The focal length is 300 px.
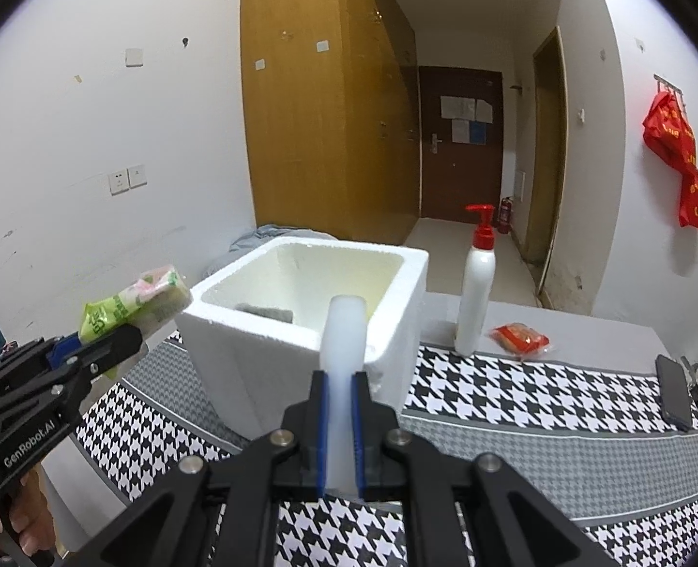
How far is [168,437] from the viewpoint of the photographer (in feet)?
0.86

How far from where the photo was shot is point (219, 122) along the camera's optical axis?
1.23 meters

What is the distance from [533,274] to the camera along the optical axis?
2.26 m

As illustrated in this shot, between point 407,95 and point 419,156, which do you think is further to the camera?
point 419,156

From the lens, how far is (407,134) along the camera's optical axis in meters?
2.62

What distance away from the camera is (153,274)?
0.14 metres

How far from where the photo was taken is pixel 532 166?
2250 millimetres

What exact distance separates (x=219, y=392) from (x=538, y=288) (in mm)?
2275

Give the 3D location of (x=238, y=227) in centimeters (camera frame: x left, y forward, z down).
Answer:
(60.1, 153.5, -31.7)

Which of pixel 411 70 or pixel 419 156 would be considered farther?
pixel 419 156

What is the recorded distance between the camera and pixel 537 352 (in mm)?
352

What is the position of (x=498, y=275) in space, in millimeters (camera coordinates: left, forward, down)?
(-1275, 2309, -88)

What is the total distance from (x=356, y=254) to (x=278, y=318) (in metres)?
0.13

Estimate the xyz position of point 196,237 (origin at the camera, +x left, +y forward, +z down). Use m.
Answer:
(0.713, 1.253, -0.225)

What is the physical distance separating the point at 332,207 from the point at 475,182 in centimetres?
271.0

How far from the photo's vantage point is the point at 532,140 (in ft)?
7.21

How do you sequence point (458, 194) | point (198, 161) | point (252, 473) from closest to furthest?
point (252, 473), point (198, 161), point (458, 194)

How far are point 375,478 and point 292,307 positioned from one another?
0.999ft

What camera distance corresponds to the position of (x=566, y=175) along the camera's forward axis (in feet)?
4.81

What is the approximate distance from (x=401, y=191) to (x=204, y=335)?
2.61 meters

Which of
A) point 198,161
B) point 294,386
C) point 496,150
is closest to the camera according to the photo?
point 294,386

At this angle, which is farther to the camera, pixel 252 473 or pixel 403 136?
pixel 403 136

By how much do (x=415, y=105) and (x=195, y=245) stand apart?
9.484ft
